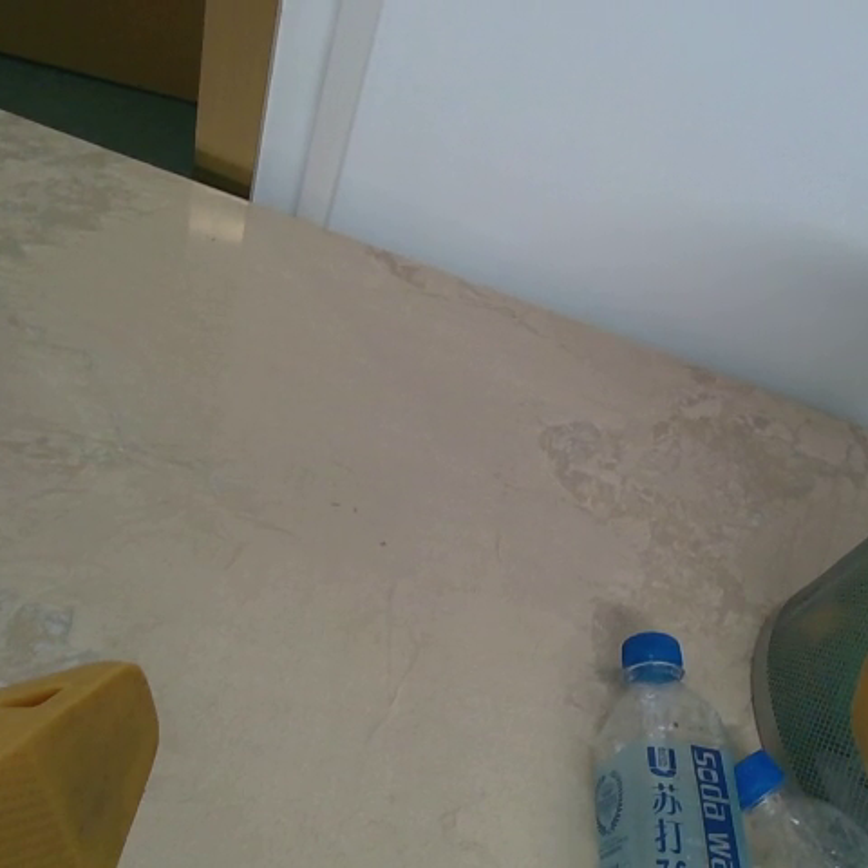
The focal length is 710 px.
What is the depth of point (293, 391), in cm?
44.1
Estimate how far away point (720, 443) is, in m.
0.57
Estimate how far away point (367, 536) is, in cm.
39.8
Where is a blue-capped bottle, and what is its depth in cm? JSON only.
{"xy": [666, 785], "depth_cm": 31.2}
